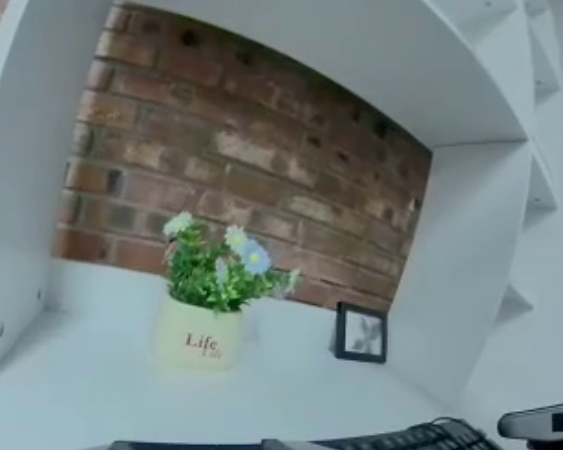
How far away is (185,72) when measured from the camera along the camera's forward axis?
469 millimetres

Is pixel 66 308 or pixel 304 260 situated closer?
pixel 66 308

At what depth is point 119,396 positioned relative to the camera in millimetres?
186

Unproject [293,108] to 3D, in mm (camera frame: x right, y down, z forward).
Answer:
(30, -232, 576)

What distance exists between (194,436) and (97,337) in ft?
0.644

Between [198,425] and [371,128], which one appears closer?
[198,425]

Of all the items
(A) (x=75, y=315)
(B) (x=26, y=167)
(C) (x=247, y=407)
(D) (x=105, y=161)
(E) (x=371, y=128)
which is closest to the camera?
(B) (x=26, y=167)

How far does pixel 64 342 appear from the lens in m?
0.230

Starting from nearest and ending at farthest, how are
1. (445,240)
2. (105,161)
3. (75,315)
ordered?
(75,315) → (105,161) → (445,240)

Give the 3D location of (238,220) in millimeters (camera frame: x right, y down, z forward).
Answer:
(-80, -10, 529)

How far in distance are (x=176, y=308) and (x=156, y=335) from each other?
0.169 feet

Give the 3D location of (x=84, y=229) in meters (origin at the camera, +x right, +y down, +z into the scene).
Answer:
(-0.323, -0.009, 0.391)

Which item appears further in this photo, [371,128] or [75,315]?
[371,128]

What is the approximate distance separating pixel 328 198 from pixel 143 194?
0.379 metres

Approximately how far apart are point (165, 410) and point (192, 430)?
34 mm

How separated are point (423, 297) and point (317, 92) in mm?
472

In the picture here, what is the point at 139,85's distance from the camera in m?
0.432

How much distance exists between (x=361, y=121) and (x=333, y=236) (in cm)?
27.0

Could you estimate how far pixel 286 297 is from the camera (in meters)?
0.593

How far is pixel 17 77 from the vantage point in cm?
14.5

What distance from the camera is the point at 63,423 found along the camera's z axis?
4.90 inches

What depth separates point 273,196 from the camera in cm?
56.4

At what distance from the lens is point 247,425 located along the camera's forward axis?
0.219 meters
